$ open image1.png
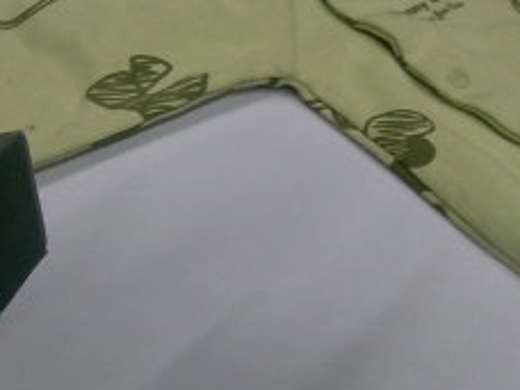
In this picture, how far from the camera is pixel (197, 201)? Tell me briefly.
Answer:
15.7 cm or so.
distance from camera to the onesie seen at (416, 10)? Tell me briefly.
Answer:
22.2 cm, roughly.
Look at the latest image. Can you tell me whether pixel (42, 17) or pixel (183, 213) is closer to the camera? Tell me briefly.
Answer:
It looks like pixel (183, 213) is nearer.
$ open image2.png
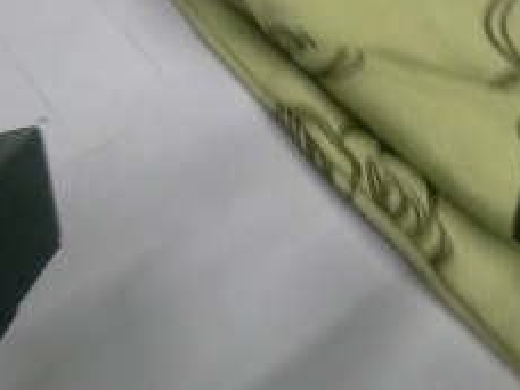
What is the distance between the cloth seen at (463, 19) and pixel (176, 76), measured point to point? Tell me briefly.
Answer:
They're about 8.0 cm apart.
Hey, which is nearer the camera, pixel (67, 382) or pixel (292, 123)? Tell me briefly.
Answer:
The closer one is pixel (67, 382).
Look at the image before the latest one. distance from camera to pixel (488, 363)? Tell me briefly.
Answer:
Roughly 13.6 cm.
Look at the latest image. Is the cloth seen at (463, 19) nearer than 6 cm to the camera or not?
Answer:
No
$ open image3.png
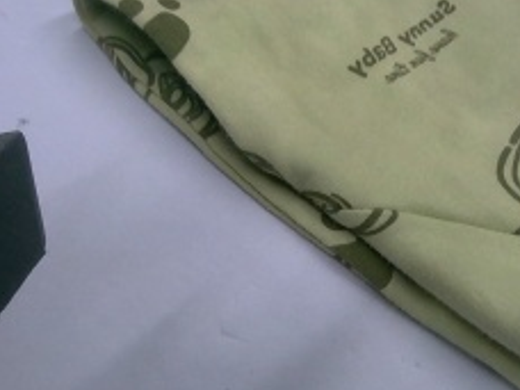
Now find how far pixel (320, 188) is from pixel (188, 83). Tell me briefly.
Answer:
It comes to 5.6 cm.
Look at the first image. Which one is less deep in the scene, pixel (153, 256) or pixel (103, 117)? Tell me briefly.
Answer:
That would be pixel (153, 256).
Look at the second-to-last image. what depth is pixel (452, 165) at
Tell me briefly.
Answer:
About 12.0 cm from the camera.
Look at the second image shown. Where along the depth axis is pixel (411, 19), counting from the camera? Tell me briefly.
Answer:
13.0 cm, roughly.
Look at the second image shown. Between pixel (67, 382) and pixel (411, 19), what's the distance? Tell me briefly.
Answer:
approx 11.9 cm
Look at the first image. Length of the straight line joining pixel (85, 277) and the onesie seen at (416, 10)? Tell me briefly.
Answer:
roughly 18.1 cm
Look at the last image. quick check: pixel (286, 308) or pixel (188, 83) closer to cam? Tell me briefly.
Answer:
It looks like pixel (286, 308) is nearer.
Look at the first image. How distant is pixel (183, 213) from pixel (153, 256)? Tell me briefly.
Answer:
Straight line: 1.7 cm.
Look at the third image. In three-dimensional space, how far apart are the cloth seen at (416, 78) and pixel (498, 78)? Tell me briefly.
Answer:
Somewhere around 3.1 cm.
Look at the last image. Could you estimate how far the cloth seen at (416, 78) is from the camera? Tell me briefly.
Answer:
Somewhere near 17.0 cm.
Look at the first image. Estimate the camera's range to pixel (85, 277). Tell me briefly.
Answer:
Depth: 13.9 cm.
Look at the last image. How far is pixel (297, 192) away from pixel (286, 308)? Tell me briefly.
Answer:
Just about 3.5 cm.
